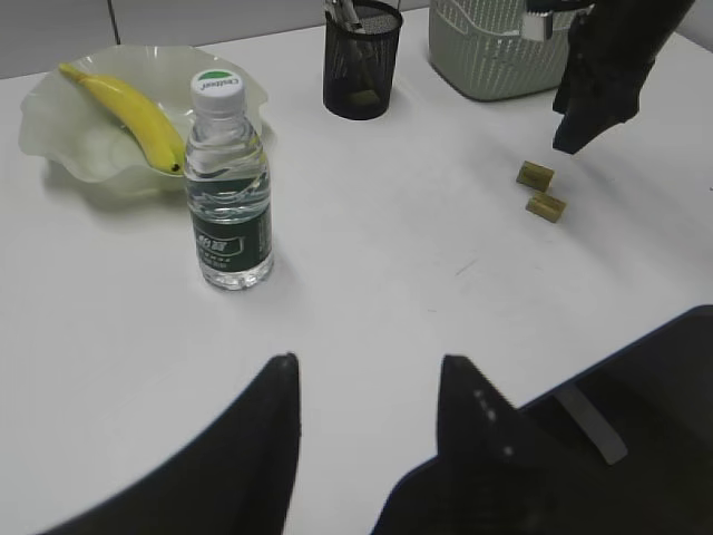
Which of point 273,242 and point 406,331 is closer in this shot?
point 406,331

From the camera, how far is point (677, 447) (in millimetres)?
1138

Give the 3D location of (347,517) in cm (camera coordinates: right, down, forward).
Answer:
(-0.6, 16.2, 32.9)

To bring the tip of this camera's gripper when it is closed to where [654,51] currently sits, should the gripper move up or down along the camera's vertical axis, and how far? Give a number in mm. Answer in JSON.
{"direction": "up", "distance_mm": 172}

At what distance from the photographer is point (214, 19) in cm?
68.9

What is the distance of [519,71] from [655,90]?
22.1cm

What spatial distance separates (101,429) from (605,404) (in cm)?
111.8

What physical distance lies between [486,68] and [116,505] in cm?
63.5

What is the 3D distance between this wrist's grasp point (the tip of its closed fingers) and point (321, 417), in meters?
0.265

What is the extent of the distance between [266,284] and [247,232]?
0.066m

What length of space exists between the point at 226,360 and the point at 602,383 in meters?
1.073

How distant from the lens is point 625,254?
507mm

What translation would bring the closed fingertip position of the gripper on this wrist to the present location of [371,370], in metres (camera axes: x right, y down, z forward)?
(0.008, 0.059, 0.278)

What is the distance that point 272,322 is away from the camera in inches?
16.47

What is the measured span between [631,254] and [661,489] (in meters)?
0.814

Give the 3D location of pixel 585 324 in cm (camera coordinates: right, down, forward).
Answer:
(18.5, 6.4, 44.6)

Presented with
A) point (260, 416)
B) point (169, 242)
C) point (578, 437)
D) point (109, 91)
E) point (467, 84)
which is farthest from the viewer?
point (578, 437)

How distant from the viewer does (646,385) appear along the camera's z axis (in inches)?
48.53

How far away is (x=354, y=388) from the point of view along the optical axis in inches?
15.25

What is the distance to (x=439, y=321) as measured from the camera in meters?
0.434

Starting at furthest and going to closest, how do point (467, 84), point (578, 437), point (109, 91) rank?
1. point (578, 437)
2. point (467, 84)
3. point (109, 91)

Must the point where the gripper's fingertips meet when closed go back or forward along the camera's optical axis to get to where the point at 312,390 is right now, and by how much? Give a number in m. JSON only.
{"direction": "forward", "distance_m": 0.262}

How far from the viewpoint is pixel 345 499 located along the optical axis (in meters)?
0.336

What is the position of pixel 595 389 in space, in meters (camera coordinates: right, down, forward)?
(0.525, 0.316, 1.216)

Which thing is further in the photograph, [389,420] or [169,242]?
[169,242]

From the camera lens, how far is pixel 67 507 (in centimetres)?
31.8

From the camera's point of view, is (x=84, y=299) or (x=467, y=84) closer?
(x=84, y=299)
